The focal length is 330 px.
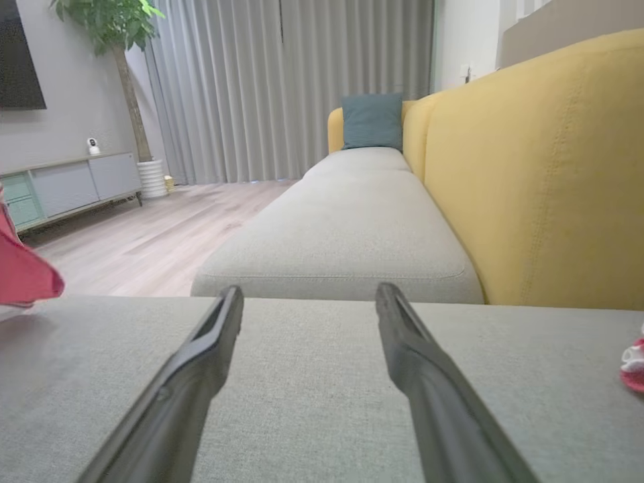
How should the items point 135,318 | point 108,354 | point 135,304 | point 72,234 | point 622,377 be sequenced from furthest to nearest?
point 72,234, point 135,304, point 135,318, point 108,354, point 622,377

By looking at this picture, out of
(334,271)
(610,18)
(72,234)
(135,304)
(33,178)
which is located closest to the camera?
(135,304)

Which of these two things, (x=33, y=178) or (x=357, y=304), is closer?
(x=357, y=304)

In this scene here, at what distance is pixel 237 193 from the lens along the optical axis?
330.7cm

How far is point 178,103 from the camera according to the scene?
379.7cm

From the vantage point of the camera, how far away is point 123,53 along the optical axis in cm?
309.0

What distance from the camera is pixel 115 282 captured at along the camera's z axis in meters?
1.458

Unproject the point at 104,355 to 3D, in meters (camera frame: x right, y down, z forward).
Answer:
(-0.237, 0.123, 0.336)

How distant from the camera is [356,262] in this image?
612 mm

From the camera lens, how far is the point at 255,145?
3.847 metres

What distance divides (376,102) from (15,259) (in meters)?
2.674

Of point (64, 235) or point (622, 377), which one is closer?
point (622, 377)

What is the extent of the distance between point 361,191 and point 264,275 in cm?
56.7

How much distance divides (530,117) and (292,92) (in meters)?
3.481

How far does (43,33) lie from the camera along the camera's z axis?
8.103ft

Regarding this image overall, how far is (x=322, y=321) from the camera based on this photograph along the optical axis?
377mm

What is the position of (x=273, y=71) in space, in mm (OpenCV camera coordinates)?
(-514, -1776, 3571)

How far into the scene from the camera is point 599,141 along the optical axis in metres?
0.421

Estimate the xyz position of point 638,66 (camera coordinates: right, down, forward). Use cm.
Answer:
(37.0, -20.6, 39.9)

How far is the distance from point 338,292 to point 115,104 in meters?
3.645

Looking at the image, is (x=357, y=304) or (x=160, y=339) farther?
(x=357, y=304)

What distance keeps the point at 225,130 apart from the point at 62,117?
1587mm

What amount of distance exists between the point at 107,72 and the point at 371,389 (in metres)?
3.936
